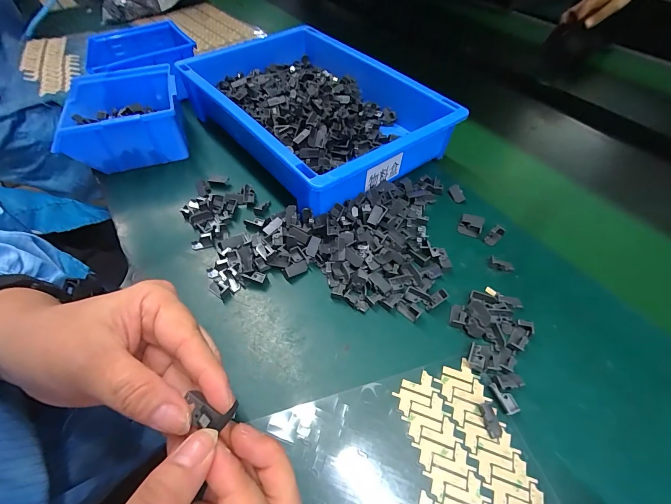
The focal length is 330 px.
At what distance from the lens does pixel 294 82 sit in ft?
1.340

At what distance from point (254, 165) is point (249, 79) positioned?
0.125 metres

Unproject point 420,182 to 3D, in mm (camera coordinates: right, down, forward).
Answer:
(97, -79, 375)

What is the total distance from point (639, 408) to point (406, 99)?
14.61 inches

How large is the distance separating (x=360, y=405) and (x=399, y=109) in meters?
0.357

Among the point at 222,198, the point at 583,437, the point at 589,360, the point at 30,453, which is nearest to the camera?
the point at 30,453

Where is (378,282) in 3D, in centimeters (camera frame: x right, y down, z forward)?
(3.8, 2.7, 29.4)

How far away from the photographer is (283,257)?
0.312 metres

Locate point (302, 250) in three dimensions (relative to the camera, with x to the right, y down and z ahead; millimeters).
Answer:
(-32, -1, 316)

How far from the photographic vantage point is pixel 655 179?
1.455 ft

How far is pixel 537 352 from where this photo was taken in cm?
26.3

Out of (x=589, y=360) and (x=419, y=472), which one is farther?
(x=589, y=360)

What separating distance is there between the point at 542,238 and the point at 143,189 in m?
0.434

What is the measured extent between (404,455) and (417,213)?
22.0cm

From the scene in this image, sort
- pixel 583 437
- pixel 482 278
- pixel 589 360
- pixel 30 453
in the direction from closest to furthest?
pixel 30 453 < pixel 583 437 < pixel 589 360 < pixel 482 278

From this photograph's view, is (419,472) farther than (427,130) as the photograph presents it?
No

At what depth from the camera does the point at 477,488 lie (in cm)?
21.0

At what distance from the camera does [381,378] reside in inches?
9.93

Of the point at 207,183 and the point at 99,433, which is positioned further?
the point at 207,183

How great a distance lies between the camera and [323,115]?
15.09 inches

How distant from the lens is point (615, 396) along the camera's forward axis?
0.242m

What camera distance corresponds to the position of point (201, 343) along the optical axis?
0.169 metres

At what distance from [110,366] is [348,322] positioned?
17.6 cm
